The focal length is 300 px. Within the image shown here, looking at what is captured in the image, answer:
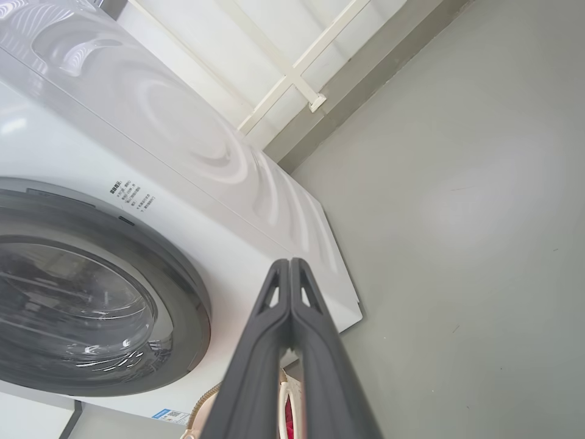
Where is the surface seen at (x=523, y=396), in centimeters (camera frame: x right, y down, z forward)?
(29.6, 22.6, 36.5)

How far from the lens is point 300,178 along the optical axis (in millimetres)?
1204

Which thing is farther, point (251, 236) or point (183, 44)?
point (183, 44)

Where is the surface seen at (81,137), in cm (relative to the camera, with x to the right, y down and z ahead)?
(-23.5, -9.1, 32.4)

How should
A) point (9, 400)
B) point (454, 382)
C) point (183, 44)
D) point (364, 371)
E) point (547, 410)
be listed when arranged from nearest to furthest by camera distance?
point (547, 410) < point (454, 382) < point (364, 371) < point (183, 44) < point (9, 400)

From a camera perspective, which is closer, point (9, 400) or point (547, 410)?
point (547, 410)

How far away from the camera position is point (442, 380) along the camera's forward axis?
0.441 m

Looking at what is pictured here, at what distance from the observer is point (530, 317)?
0.414 metres

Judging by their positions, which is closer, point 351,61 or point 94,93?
point 94,93

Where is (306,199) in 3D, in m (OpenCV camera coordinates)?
(0.038, -0.056, 0.848)

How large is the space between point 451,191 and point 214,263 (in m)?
0.510

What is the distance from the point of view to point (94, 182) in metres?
0.353

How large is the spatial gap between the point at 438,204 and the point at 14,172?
0.713 metres

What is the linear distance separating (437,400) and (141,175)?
521mm

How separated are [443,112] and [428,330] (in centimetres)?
58.3

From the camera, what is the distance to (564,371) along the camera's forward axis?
352mm

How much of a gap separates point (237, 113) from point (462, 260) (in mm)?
1060

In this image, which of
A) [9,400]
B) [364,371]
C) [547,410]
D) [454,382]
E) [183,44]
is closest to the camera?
[547,410]

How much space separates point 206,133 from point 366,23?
0.982m

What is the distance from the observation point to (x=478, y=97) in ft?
2.453

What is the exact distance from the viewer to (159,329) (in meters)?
0.499

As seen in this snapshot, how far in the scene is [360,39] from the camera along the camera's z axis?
1.253 metres

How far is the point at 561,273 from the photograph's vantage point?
16.53 inches
